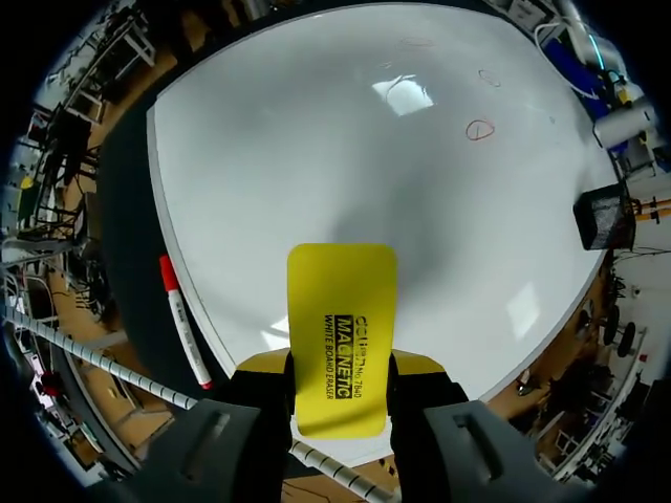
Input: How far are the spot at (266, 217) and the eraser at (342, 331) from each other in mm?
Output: About 129 mm
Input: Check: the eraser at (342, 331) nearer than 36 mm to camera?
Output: No
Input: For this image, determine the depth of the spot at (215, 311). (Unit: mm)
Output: About 178 mm
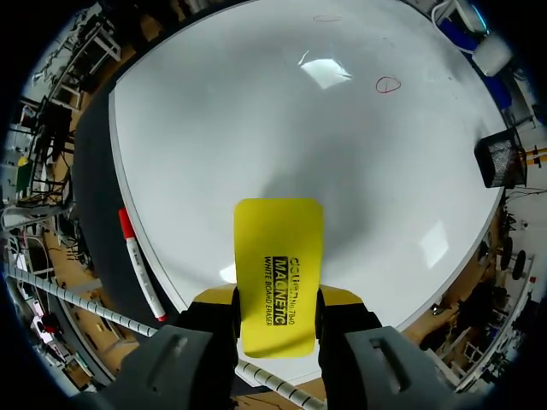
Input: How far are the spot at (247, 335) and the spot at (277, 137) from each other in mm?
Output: About 157 mm
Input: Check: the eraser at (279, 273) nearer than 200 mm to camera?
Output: Yes
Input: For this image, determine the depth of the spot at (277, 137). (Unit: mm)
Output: About 157 mm
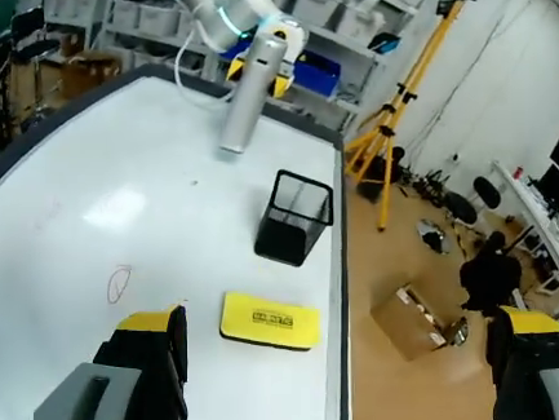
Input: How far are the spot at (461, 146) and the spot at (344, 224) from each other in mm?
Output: About 2592 mm
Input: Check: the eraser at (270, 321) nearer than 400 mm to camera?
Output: Yes
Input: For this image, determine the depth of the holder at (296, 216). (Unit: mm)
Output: About 311 mm
